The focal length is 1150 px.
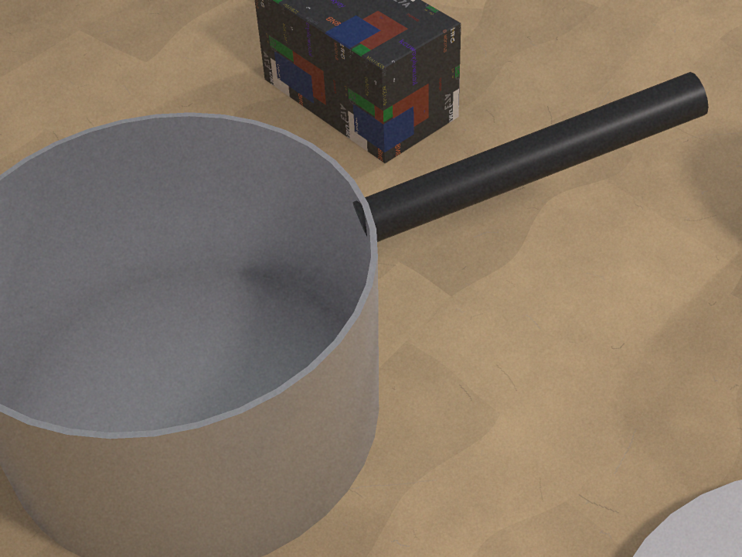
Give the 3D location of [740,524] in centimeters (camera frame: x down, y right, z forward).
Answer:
(11.3, 17.0, 52.6)

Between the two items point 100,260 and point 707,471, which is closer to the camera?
point 707,471

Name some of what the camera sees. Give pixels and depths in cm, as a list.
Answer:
- box [365, 66]: 68.0 cm

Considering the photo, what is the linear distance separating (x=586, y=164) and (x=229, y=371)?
26.4 centimetres

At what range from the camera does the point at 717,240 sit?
0.668 meters

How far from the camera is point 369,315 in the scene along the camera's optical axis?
505mm

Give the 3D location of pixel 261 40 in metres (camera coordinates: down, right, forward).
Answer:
(-0.157, -0.072, 0.760)

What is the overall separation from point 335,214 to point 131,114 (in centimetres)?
25.2

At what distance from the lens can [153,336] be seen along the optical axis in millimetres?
628

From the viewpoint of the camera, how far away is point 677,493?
0.553 metres

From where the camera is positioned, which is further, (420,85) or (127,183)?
(420,85)

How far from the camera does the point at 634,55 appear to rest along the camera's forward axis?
79.1cm

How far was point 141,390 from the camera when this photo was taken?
0.603 meters

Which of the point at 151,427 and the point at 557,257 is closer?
the point at 151,427

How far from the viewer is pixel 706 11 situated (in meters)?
0.823

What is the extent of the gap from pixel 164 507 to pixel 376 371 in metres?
0.124

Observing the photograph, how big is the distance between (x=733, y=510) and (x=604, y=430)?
0.252ft

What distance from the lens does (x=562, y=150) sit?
534mm
